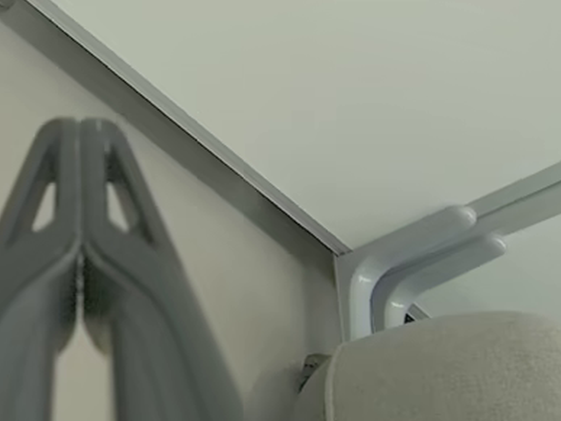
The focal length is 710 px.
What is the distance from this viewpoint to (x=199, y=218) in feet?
2.946

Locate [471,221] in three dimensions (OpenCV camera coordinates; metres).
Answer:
(0.217, 0.008, 0.954)

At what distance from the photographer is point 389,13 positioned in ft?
2.454

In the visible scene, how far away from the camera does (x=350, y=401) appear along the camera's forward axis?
735 millimetres

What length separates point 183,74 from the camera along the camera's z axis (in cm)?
79.3

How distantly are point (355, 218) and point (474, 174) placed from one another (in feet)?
0.479

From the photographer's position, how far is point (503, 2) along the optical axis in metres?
0.746

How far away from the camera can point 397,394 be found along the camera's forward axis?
712mm

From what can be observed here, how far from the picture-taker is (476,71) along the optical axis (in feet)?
2.648

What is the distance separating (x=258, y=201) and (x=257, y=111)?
0.221 meters

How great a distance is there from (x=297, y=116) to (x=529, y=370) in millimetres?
334

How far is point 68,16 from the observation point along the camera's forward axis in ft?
2.387

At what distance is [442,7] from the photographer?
2.451 ft

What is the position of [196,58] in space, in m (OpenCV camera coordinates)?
(-0.087, -0.165, 0.778)

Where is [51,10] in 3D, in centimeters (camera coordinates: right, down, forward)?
(-23.8, -21.3, 72.1)
